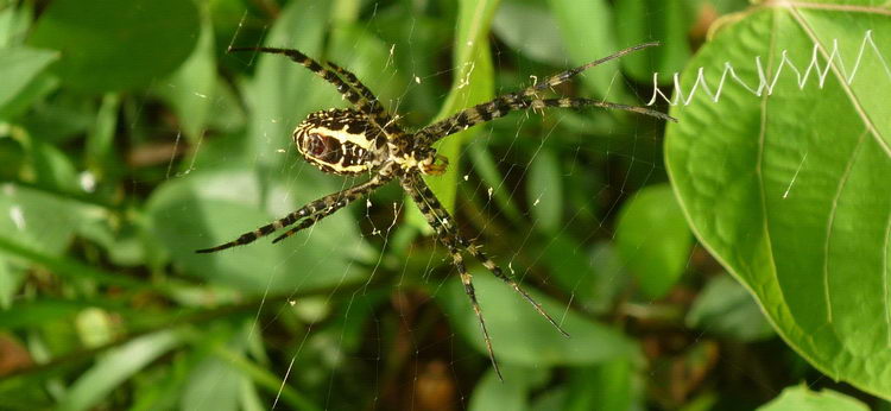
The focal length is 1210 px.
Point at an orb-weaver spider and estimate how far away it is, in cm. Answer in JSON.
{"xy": [408, 157], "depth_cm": 18.0}
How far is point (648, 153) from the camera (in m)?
0.188
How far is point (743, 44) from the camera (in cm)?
14.5
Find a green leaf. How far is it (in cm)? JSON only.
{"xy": [242, 214], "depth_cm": 18.4}
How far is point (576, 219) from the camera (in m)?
0.200
